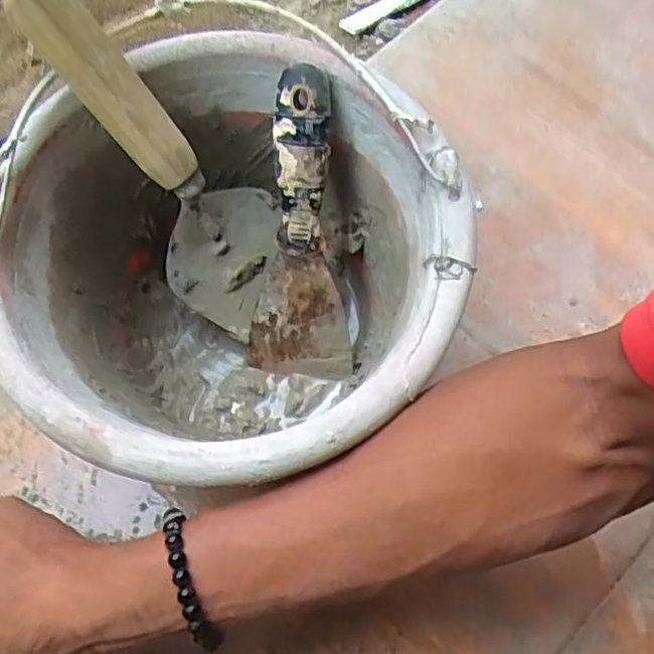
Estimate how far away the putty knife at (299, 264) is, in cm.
42.6
